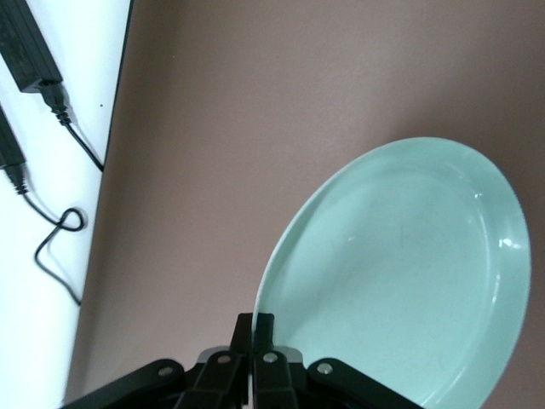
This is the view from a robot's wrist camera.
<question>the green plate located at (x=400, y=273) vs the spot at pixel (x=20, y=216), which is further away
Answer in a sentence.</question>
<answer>Between the spot at pixel (x=20, y=216) and the green plate located at (x=400, y=273), the one that lies farther from the camera is the spot at pixel (x=20, y=216).</answer>
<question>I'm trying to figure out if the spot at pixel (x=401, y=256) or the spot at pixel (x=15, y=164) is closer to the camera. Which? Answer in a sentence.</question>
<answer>Of the spot at pixel (x=401, y=256) and the spot at pixel (x=15, y=164), the lower depth value goes to the spot at pixel (x=401, y=256).</answer>
